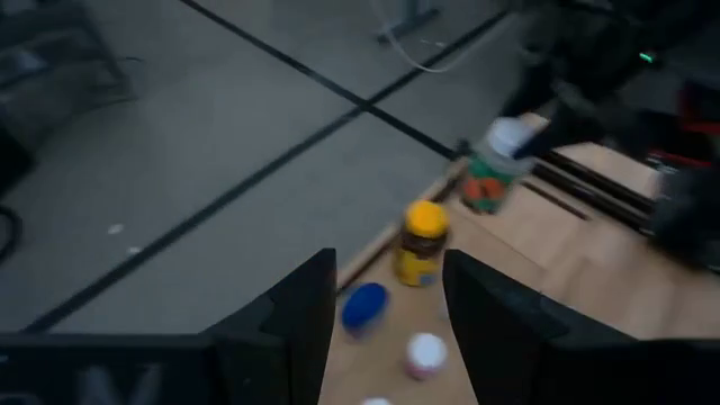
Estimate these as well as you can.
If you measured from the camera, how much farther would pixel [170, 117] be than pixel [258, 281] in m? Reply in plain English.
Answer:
From the viewpoint, pixel [170, 117] is farther than pixel [258, 281] by approximately 0.65 m.
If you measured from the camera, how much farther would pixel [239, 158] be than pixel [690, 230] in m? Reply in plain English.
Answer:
From the viewpoint, pixel [239, 158] is farther than pixel [690, 230] by approximately 1.33 m.
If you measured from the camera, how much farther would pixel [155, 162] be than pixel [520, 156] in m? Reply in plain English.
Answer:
From the viewpoint, pixel [155, 162] is farther than pixel [520, 156] by approximately 1.53 m.
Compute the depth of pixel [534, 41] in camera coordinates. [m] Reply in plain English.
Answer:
From where the picture was taken, pixel [534, 41] is about 0.38 m away.
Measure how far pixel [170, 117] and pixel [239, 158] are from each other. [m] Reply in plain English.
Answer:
Pixel [239, 158] lies at a distance from pixel [170, 117] of about 0.59 m.
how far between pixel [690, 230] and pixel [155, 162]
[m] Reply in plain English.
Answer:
The distance from pixel [690, 230] to pixel [155, 162] is 2.12 m.
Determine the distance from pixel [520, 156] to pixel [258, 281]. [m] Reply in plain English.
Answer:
The distance of pixel [520, 156] from pixel [258, 281] is about 1.32 m.
